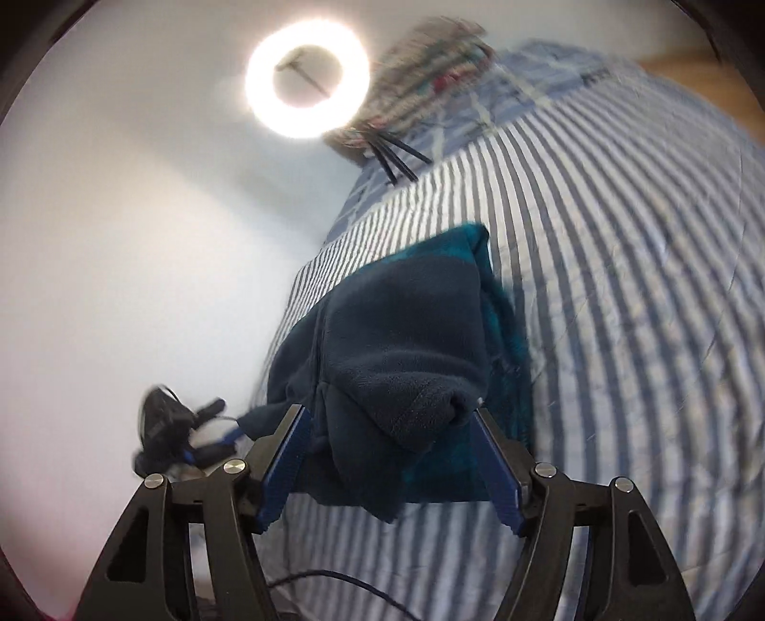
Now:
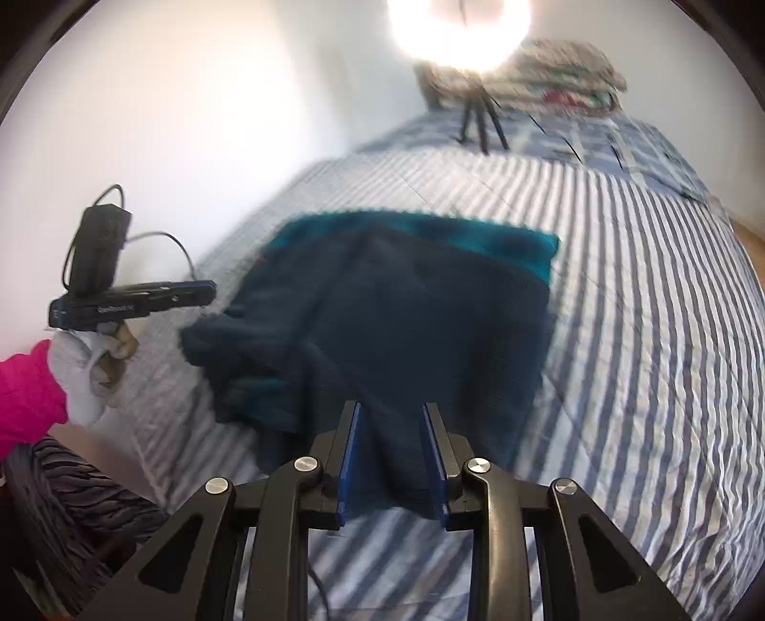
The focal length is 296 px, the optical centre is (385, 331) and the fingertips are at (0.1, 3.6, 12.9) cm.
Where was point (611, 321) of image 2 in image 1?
[571, 256]
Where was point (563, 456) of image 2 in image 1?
[578, 410]
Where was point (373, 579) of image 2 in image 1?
[460, 593]
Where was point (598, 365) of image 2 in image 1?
[576, 305]
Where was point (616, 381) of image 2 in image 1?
[600, 308]
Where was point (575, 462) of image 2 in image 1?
[595, 410]
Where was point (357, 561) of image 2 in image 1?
[442, 582]
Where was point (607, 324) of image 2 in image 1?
[569, 261]
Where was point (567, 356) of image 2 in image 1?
[543, 316]
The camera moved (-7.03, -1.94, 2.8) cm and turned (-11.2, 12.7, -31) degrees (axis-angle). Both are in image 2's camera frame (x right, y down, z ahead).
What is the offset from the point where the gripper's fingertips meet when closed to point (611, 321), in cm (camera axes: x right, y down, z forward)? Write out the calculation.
Match in image 1: (571, 256)
Lens distortion: too large to triangulate
Depth by eye ≈ 21.5 cm
Right of the camera ≈ 20.9 cm
Down from the camera ≈ -0.9 cm
From the fingertips = (right, down, depth) - fingertips = (20.9, -0.9, 21.5) - (0.1, 3.6, 12.9) = (20.8, -4.5, 8.6) cm
If I closed now, would that point be between the fingertips? no
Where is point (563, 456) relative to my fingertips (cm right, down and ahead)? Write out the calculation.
Match in image 1: (578, 410)
Lens distortion: too large to triangulate
Depth by eye ≈ 16.6 cm
Right of the camera ≈ 12.4 cm
Down from the camera ≈ 8.8 cm
From the fingertips = (right, down, depth) - fingertips = (12.4, 8.8, 16.6) - (0.1, 3.6, 12.9) = (12.3, 5.2, 3.7) cm
If I closed now, would that point be between the fingertips? no
